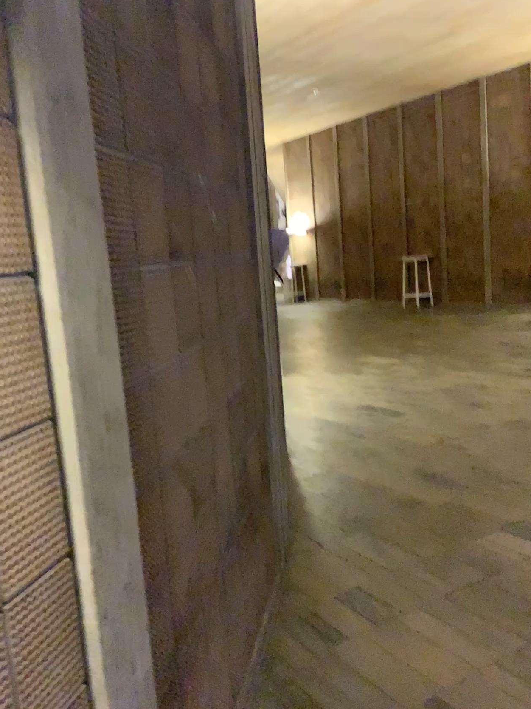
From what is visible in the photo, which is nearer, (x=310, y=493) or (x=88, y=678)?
(x=88, y=678)

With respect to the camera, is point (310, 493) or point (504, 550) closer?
point (504, 550)

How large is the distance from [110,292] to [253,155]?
2.02 meters

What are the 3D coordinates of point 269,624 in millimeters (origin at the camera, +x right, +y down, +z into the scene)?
(15, 1115, 2803)

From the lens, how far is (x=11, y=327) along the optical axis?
108 cm

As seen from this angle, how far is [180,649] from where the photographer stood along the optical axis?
1.81 metres

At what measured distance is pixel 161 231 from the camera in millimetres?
1800

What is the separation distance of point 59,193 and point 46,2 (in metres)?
0.32

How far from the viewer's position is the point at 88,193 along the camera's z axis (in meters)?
1.29

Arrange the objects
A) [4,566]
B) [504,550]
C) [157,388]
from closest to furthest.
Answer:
[4,566] < [157,388] < [504,550]

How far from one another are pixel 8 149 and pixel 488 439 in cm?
446

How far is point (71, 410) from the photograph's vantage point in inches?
47.4

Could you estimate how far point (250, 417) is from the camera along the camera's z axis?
2.88 meters

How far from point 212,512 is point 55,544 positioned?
1050mm

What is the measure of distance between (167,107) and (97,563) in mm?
1256

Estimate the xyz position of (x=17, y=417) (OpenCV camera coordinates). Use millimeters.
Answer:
(-404, 102, 1093)

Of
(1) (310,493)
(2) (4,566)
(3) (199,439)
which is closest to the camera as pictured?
(2) (4,566)

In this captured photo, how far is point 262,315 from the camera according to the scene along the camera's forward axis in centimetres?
317

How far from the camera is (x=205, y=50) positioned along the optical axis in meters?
2.38

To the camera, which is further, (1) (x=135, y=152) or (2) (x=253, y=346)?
(2) (x=253, y=346)

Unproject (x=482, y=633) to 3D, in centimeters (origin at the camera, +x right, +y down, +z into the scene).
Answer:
(85, 110, 268)

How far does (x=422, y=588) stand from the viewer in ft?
9.95

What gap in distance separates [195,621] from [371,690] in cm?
82
